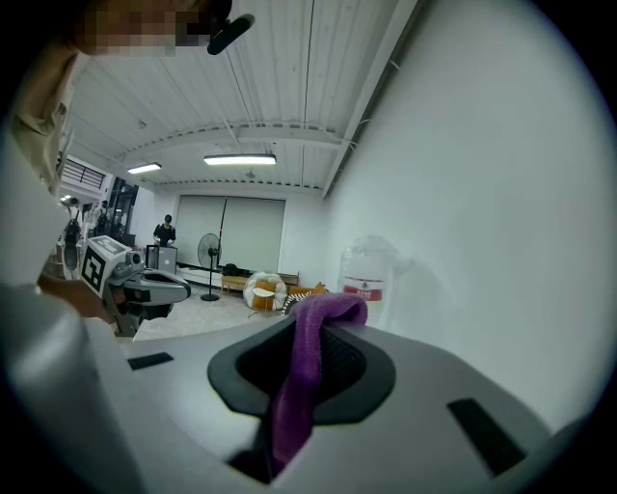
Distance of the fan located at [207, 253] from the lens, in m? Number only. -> 2.83
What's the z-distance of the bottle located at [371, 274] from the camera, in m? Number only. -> 0.63
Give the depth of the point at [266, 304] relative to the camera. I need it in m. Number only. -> 2.74
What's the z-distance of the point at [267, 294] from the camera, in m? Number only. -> 2.45
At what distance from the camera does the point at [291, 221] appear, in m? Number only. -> 3.69
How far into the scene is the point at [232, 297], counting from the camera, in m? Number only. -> 3.18
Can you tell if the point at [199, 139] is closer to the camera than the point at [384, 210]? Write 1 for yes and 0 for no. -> 0
